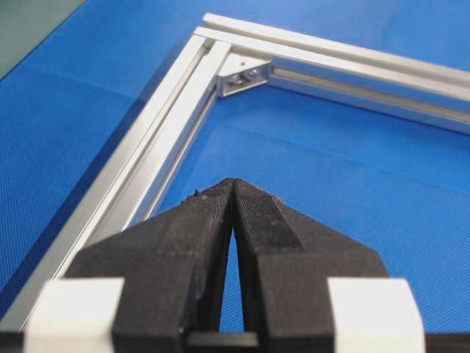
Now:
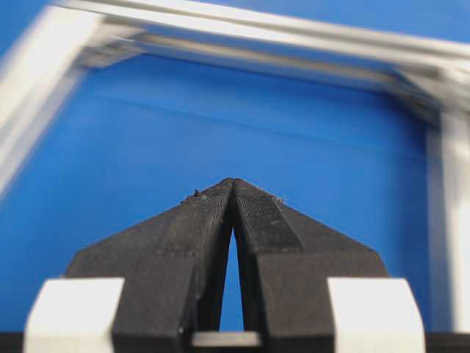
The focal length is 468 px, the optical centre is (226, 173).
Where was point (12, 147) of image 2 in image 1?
[159, 174]
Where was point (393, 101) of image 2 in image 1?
out of view
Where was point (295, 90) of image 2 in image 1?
[427, 136]
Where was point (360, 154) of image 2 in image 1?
out of view
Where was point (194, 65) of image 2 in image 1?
[323, 102]
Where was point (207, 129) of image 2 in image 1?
[340, 170]
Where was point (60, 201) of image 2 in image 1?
hidden
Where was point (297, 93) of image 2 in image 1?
[428, 140]
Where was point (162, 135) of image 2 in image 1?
[295, 172]
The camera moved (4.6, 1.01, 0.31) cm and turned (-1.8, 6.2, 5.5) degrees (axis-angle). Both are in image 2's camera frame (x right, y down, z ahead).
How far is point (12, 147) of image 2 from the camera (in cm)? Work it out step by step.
Same point in image 1: (159, 174)
Lens distortion: small
Corrected for the turn = (159, 174) rotated by (1.8, -6.2, -5.5) degrees = (106, 168)
Shift in x = 106 - 12 = 94 px
Pixels from centre = 106 - 226 = -120 px
Depth = (focal length * move right - pixels from centre * move ahead) / shift = (468 * 4.6 - (-120) * 0.31) / 94 = (2152.8 - (-37.2)) / 94 = 2190 / 94 = 23.3 cm
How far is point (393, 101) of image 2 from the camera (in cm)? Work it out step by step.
Same point in image 1: out of view, so can't triangulate
Depth ≈ 30.5 cm
